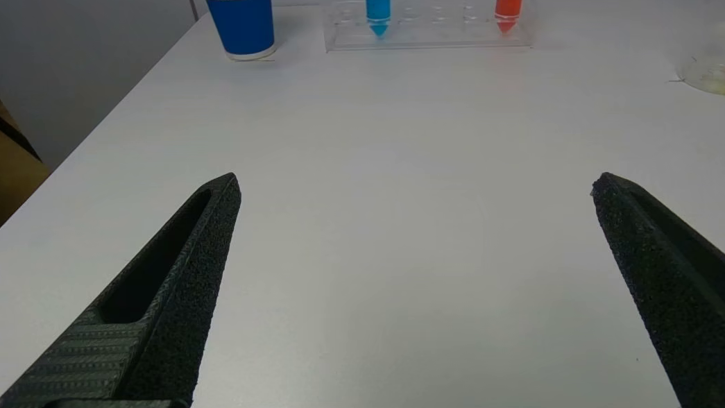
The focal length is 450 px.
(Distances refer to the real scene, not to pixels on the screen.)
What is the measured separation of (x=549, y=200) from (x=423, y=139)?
11.7 centimetres

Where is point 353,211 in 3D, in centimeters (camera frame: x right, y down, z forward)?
(-0.6, 0.5, 31.6)

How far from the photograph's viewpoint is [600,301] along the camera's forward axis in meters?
0.244

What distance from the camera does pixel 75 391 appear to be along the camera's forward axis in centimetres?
6.4

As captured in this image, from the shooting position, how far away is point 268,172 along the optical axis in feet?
1.173

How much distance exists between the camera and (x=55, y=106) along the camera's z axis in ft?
2.841

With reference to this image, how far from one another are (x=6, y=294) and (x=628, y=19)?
692 millimetres

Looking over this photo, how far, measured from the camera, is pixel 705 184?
0.310 metres

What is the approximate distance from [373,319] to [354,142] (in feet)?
0.578

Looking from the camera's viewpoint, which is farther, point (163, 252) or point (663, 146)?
point (663, 146)

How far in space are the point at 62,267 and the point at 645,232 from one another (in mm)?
326

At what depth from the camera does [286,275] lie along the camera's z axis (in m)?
0.277

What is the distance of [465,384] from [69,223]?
0.956ft

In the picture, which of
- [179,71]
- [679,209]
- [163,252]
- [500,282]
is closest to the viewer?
[163,252]

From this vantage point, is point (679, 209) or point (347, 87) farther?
point (347, 87)

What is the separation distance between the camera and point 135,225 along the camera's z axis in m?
0.321

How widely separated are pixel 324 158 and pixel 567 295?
20.7 cm

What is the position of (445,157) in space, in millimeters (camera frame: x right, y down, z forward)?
(67, -38, 356)

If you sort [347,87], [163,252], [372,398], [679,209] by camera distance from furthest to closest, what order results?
[347,87], [679,209], [372,398], [163,252]

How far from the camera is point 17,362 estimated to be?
0.246m

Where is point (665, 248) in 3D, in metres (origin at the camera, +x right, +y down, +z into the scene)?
(0.060, 0.009, 0.086)

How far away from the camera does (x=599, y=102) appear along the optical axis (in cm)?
40.5

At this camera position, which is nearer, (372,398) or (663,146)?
(372,398)
